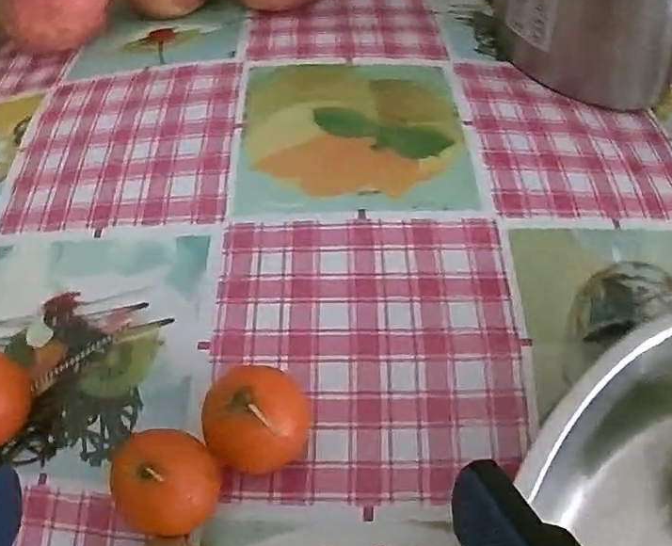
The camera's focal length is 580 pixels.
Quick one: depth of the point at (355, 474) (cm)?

19.5 cm.

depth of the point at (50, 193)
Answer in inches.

10.8 in.

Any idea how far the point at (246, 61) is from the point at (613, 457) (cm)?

28.3 cm.

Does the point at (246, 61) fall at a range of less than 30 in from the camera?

Yep.

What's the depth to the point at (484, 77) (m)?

0.319 m.

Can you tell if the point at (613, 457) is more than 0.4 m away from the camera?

Nope.

